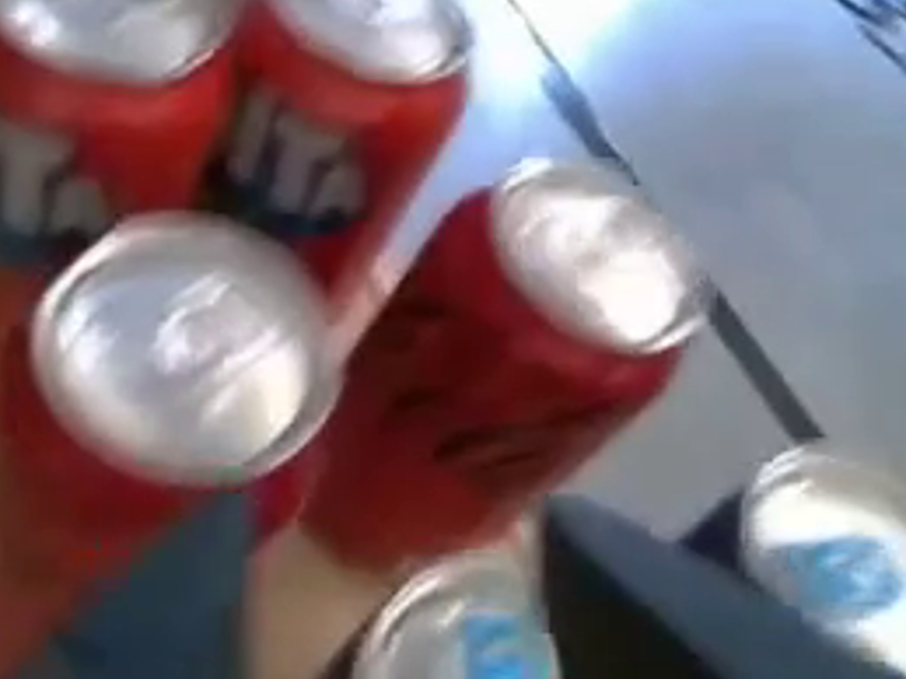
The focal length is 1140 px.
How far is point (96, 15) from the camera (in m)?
0.24
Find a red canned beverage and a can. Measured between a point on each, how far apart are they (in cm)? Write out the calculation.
Red canned beverage: pixel (519, 351), depth ≈ 24.3 cm
Can: pixel (355, 40), depth ≈ 27.2 cm
Difference in the image plane ≈ 8.2 cm
Depth difference = 27.2 - 24.3 = 2.9 cm
Distance = √(difference in the image plane² + depth difference²) = √(8.2² + 2.9²) = 8.7 cm
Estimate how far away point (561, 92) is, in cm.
216.3
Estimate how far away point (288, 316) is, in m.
0.21
